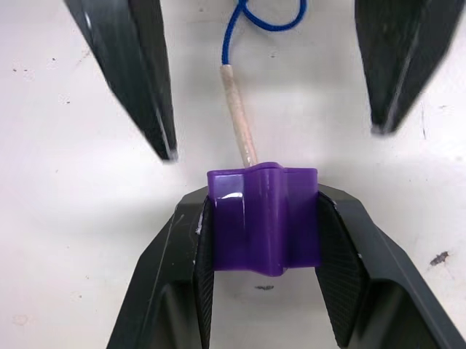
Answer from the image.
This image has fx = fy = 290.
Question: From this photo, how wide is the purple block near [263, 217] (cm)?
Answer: 2.9 cm.

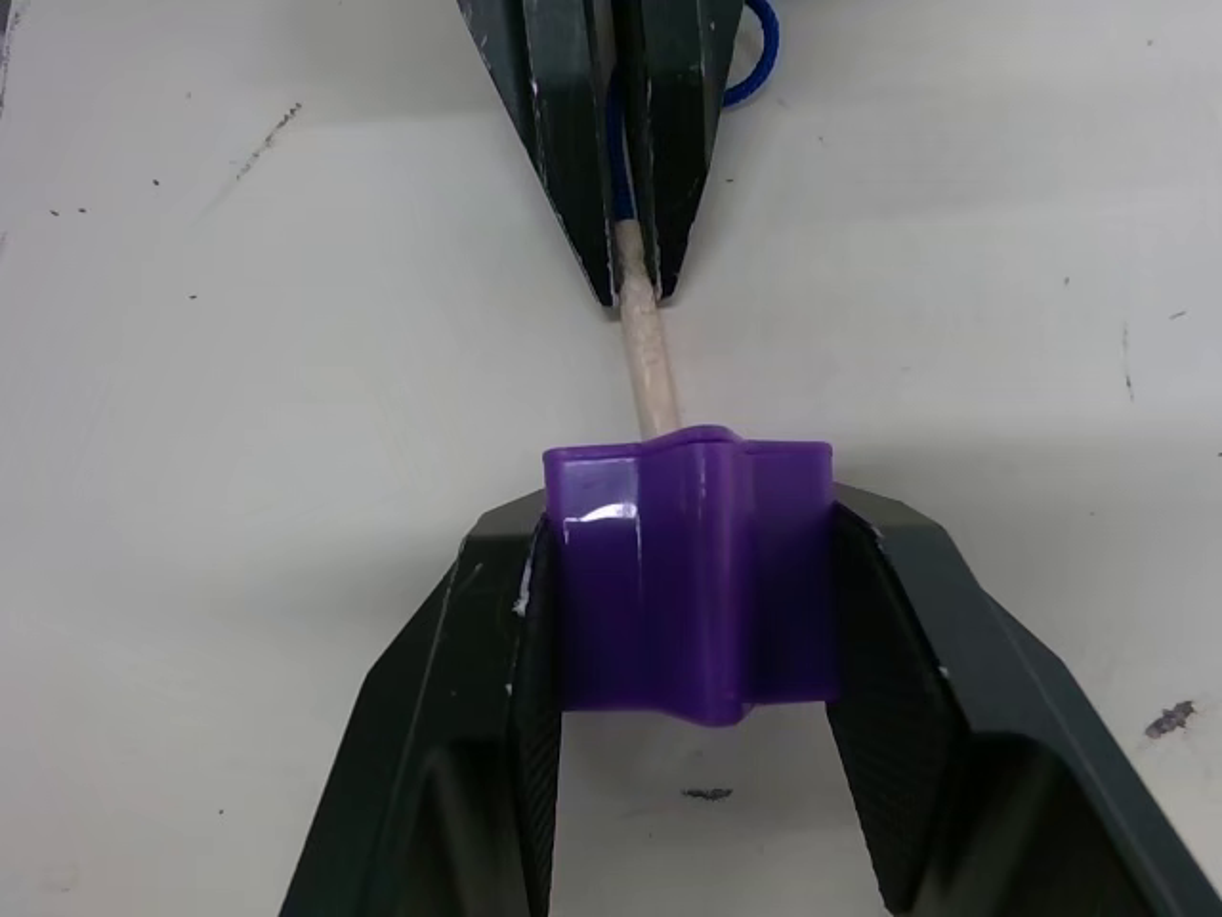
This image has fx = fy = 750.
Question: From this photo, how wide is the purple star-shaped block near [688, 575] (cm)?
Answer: 2.9 cm.

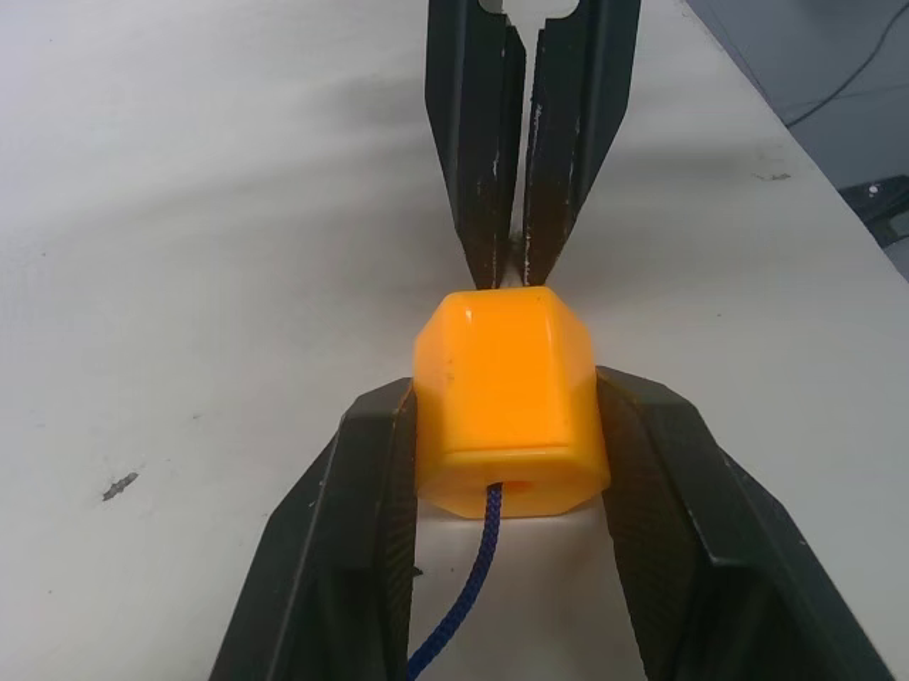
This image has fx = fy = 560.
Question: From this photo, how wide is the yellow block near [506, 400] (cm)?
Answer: 2.8 cm.

